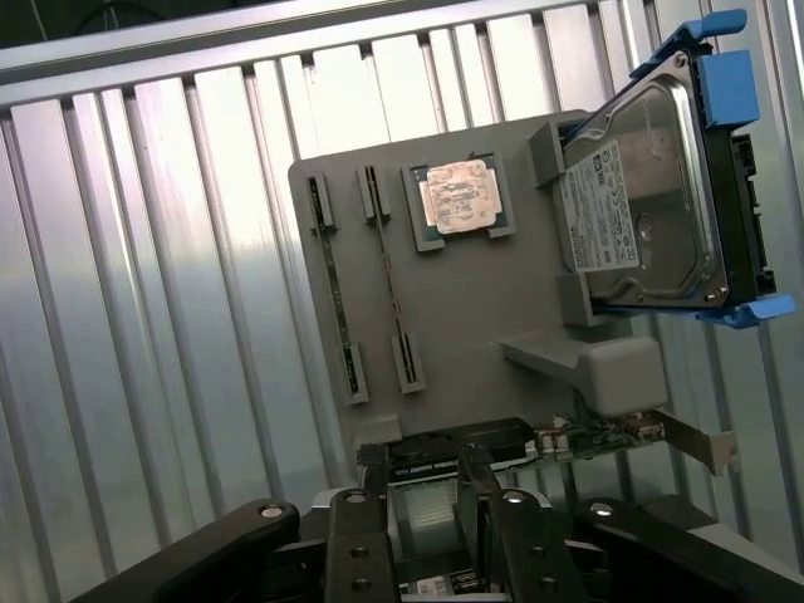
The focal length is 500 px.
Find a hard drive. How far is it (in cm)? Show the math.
Position in the image: (657, 214)
Edge pixels: (636, 82), (675, 307)
Apparent size = √((675 − 636)² + (307 − 82)²) = 228 px
Real size ≈ 10.0 cm
Depth = focal length × real size ÷ apparent size = 500 × 10.0 ÷ 228 = 21.9 cm
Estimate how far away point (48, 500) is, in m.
0.326
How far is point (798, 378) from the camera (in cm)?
35.2
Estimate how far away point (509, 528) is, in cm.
9.3
